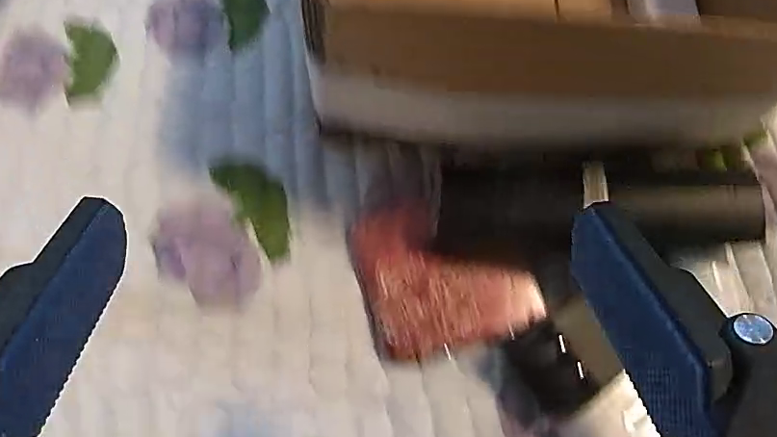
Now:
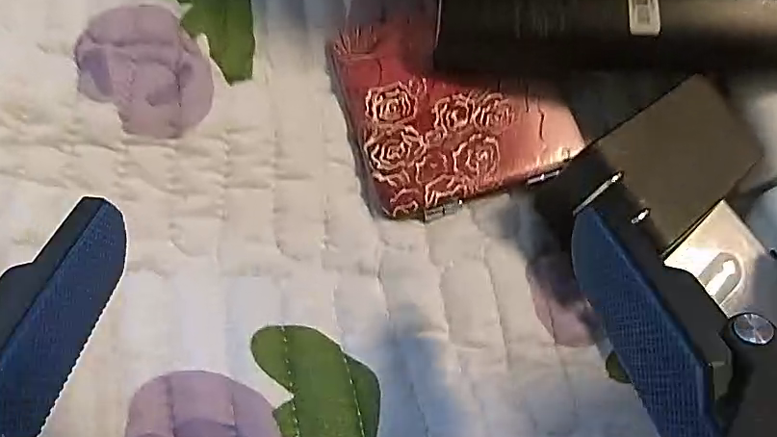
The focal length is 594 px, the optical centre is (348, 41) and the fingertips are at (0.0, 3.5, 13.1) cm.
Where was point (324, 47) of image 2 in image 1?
[344, 229]
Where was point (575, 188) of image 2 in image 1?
[533, 347]
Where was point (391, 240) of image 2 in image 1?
[395, 379]
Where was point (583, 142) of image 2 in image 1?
[544, 308]
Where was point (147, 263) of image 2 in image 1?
[216, 402]
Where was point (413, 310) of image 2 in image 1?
[411, 431]
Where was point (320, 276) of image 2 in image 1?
[344, 408]
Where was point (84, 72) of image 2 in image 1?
[161, 259]
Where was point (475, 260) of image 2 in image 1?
[457, 393]
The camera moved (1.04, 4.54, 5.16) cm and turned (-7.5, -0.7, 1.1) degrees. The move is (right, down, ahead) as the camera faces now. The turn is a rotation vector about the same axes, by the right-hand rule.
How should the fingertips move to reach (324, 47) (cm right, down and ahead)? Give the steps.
Match in image 1: (344, 229)
Lens distortion: too large to triangulate
Depth ≈ 19.7 cm
Right of the camera = (x − centre x) × depth ÷ focal length = (324 − 348) × 19.7 ÷ 594 = -0.8 cm
Down from the camera = (y − centre y) × depth ÷ focal length = (47 − 41) × 19.7 ÷ 594 = 0.2 cm
Offset = (right, down, depth) − fingertips = (-0.8, 0.2, 19.7) − (0.0, 3.5, 13.1) = (-0.8, -3.3, 6.6) cm
Is that point where the fingertips would close? no
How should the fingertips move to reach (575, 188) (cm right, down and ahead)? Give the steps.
Match in image 1: (533, 347)
Lens distortion: too large to triangulate
Depth ≈ 15.0 cm
Right of the camera ≈ 6.2 cm
Down from the camera ≈ 4.0 cm
Offset = (right, down, depth) − fingertips = (6.2, 4.0, 15.0) − (0.0, 3.5, 13.1) = (6.2, 0.5, 1.9) cm
Is that point where the fingertips would close? no
